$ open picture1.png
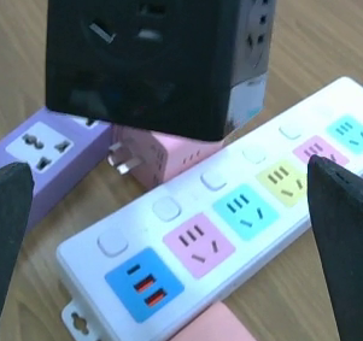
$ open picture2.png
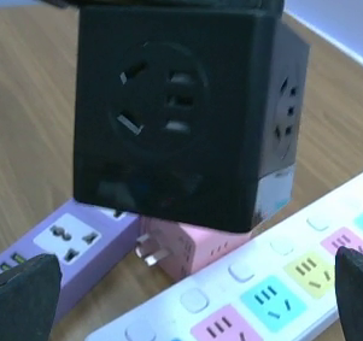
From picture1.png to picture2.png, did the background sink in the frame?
yes

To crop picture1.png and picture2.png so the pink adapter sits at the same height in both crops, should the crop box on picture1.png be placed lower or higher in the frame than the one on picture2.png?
higher

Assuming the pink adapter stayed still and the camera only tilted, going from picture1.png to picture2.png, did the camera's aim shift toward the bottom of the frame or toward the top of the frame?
toward the top of the frame

